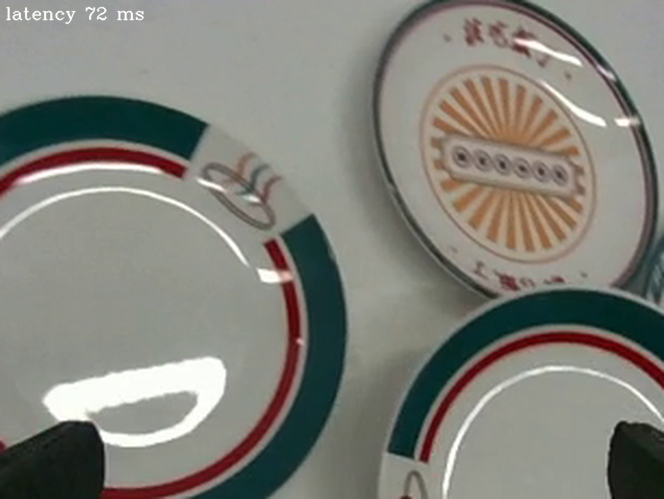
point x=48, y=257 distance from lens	370 millimetres
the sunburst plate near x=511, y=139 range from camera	500 millimetres
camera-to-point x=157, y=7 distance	432 millimetres
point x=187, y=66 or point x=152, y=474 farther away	point x=187, y=66
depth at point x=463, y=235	463 millimetres
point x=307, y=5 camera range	469 millimetres
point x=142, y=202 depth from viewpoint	395 millimetres
